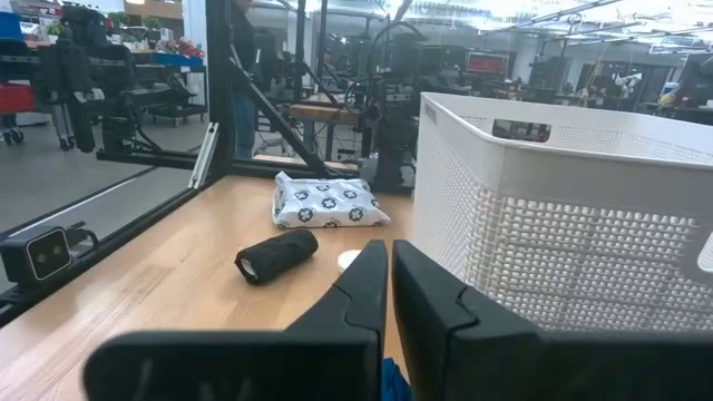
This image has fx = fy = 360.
The distance of the surface at 145,146 from the surface at 541,134 is about 80.2 cm.
Relative to the camera, the surface at 145,146 sits at a depth of 81.2 cm.
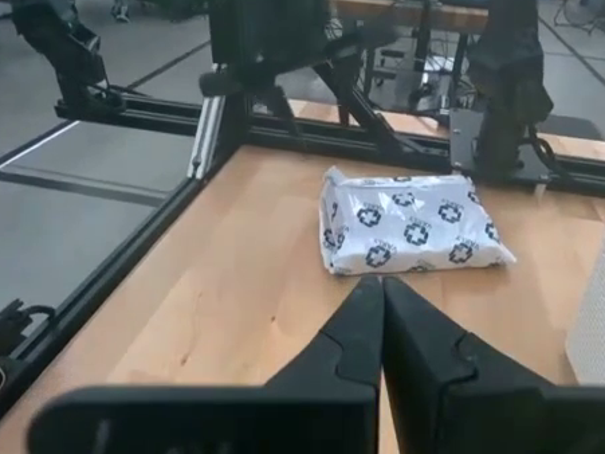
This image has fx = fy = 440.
The distance of the surface at 573,239 from the surface at 315,247 is about 28.6 cm.
Relative to the camera, the surface at 454,258 sits at a depth of 39.9 cm.
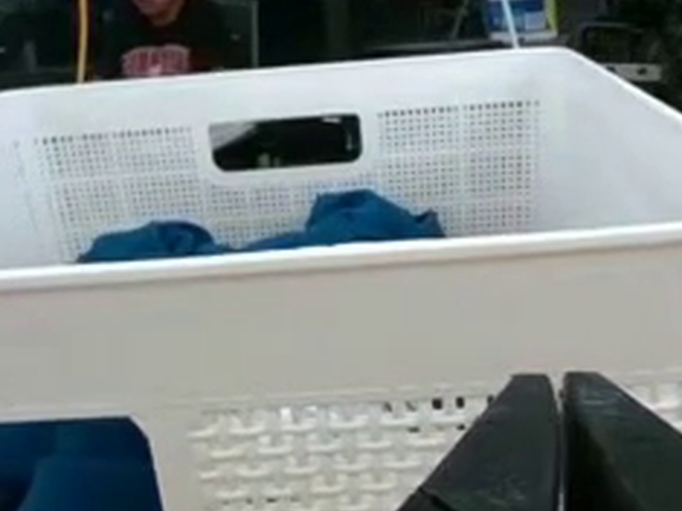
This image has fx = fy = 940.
The distance of the surface at 370,378 from the surface at 457,361 is about 1.3 cm.
Relative to the camera, the surface at 370,378 sits at a depth of 14.0 cm.
